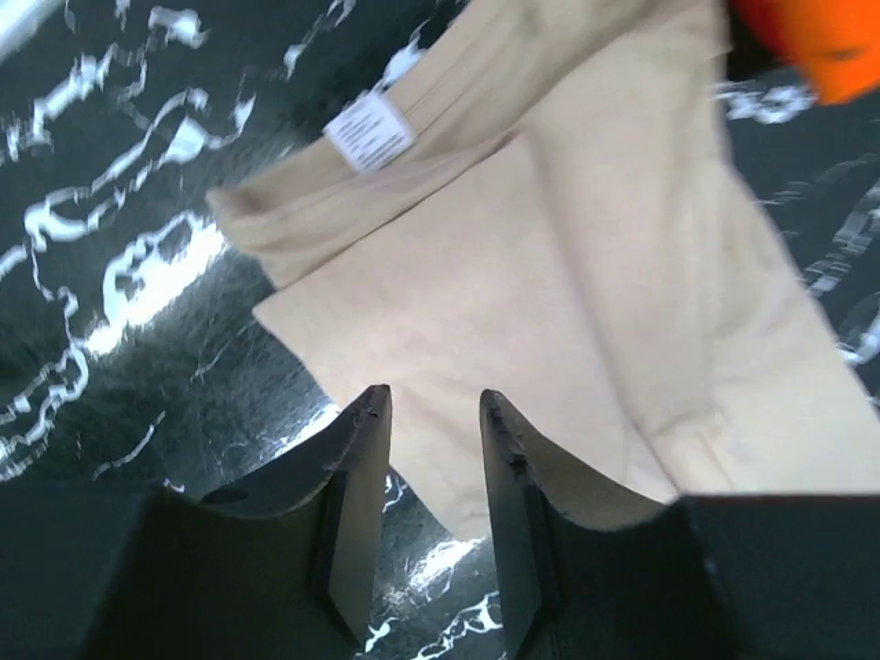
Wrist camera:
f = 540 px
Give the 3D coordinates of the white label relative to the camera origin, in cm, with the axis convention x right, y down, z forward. (-3.3, -9.4, 24.9)
